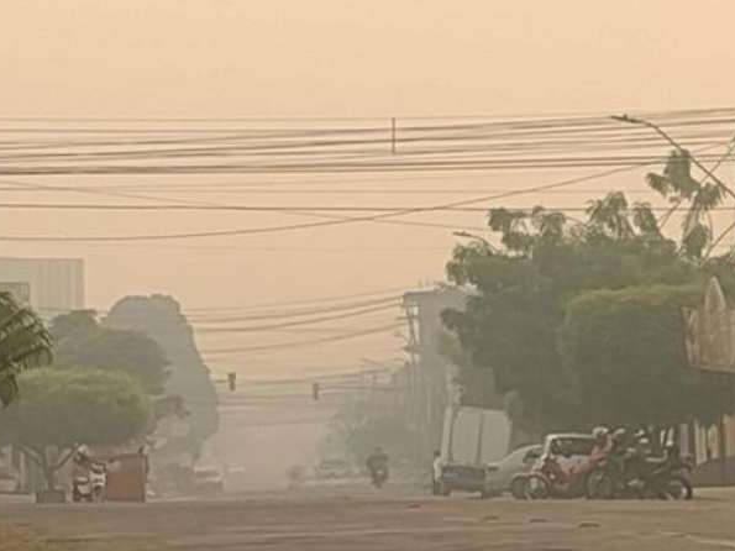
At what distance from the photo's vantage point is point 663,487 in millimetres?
52076

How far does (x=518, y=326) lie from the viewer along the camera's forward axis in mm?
77610

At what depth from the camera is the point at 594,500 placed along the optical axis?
48.2m

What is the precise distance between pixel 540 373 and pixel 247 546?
158 ft

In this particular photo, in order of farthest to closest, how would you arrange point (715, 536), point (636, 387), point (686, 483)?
point (636, 387), point (686, 483), point (715, 536)

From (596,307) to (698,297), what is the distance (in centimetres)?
311

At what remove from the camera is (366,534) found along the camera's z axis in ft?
104

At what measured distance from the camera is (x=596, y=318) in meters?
69.1

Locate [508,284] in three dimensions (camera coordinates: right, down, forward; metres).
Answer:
(4.90, 0.32, 79.74)

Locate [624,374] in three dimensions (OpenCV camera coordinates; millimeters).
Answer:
(7659, 2965, 68251)

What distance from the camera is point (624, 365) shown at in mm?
68563

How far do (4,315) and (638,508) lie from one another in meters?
11.7

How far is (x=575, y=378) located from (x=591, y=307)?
10.00 feet

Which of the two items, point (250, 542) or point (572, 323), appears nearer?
point (250, 542)

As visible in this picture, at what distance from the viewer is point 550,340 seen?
252ft

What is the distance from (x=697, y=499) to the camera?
49818 mm

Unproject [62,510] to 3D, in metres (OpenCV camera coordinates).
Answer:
(-6.12, 4.72, 46.11)

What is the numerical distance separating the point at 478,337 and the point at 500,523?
44604mm

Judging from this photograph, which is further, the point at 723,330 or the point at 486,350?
the point at 486,350

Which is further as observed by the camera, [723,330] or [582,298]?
[582,298]

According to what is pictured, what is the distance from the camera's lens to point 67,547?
29509mm

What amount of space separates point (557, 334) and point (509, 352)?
4063 mm

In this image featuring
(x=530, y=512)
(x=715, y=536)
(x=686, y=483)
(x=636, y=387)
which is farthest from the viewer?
(x=636, y=387)
